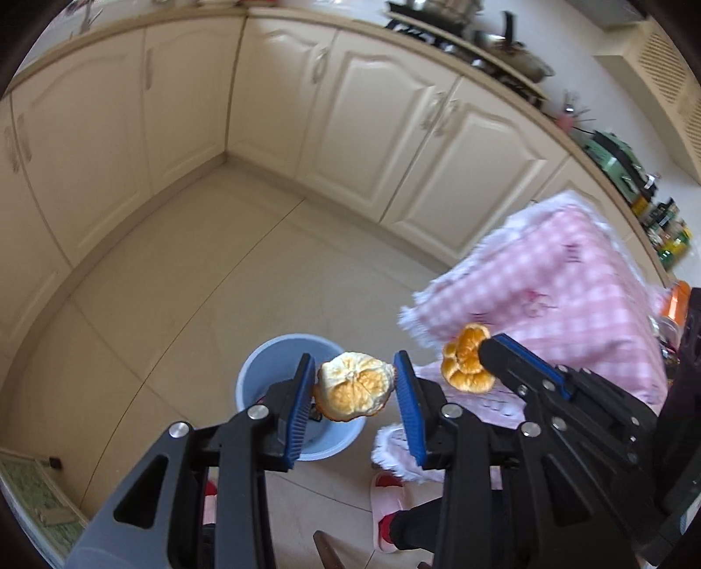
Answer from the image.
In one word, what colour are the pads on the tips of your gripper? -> Blue
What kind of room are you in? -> A kitchen
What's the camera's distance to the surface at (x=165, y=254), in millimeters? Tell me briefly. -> Roughly 775 mm from the viewpoint.
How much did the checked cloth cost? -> I can't tell the cloth's price from a photo.
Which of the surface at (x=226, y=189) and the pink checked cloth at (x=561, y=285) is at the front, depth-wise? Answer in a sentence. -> It's the pink checked cloth at (x=561, y=285).
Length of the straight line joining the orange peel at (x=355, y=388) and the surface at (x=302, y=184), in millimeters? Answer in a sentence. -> They're about 1089 mm apart.
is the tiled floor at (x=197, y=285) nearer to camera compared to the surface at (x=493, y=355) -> No.
